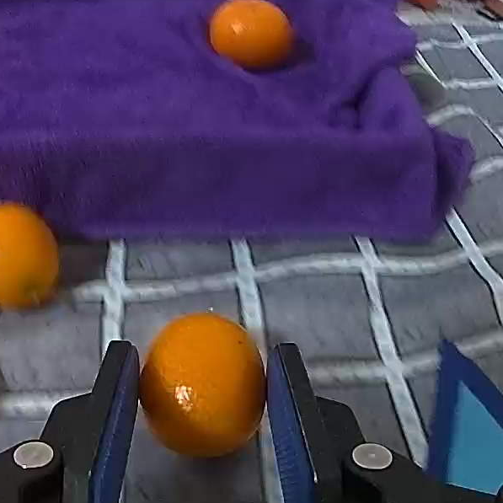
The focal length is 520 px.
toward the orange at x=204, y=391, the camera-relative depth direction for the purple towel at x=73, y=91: closer
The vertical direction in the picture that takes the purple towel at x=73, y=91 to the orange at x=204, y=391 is down.
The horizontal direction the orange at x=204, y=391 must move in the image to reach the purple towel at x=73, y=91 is left.
